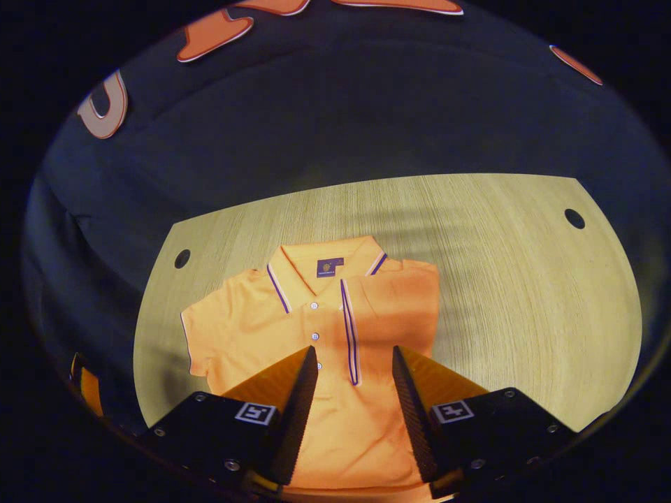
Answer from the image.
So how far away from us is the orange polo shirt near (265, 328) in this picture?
That's 27.5 cm.
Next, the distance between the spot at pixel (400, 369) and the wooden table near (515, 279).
~24.1 cm
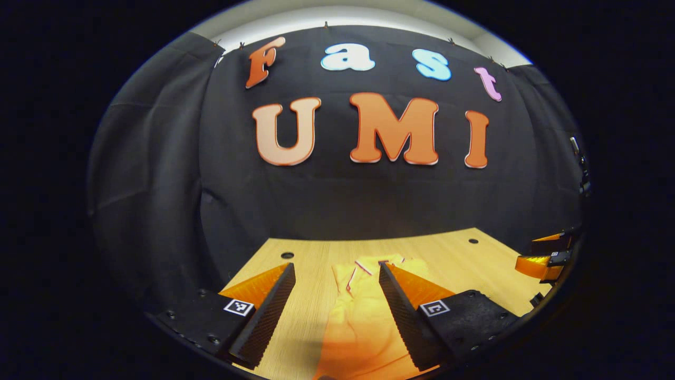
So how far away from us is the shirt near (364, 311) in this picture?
That's 32.4 cm.
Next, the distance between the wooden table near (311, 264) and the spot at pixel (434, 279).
~44.8 cm
